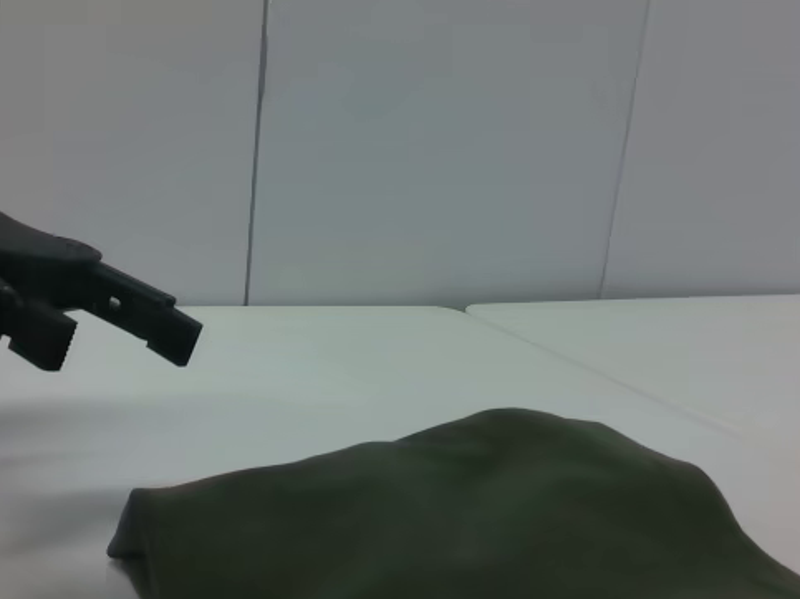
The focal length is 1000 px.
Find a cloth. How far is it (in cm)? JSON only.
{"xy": [510, 560], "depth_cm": 43.3}
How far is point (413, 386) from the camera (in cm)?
70.6
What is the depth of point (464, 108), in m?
0.951
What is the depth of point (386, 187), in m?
0.942
